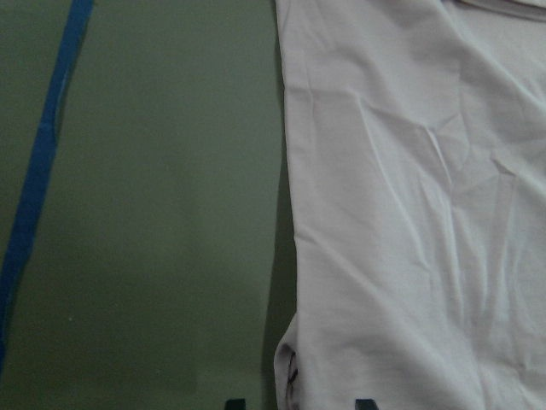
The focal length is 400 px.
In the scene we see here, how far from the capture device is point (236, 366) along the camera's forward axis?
186 mm

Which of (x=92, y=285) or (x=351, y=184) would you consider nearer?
(x=92, y=285)

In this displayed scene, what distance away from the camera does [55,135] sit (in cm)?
18.5

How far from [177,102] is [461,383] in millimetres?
207

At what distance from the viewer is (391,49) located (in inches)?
9.10

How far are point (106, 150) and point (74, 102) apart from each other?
2.8 cm

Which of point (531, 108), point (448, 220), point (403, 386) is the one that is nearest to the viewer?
point (403, 386)

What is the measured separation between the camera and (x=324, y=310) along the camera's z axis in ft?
0.651

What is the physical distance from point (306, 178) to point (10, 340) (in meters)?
0.153

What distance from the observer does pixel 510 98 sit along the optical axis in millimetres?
244

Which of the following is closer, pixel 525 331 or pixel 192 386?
pixel 192 386

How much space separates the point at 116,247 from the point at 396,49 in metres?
0.188

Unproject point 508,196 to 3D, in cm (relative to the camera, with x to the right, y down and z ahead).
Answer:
(13.7, -0.7, 23.2)

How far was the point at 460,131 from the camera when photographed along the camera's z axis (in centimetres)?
23.3

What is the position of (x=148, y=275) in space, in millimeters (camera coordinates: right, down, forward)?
(-58, 32, 184)

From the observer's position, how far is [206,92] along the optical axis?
0.670ft

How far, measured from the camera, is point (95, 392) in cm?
17.2

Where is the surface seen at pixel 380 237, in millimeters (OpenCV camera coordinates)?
(57, 16, 211)

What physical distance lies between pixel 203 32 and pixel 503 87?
184 mm

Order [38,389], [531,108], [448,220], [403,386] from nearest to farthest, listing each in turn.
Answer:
[38,389] → [403,386] → [448,220] → [531,108]

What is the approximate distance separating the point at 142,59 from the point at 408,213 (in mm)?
161

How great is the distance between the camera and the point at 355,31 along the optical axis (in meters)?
0.228

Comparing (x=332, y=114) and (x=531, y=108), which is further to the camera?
(x=531, y=108)
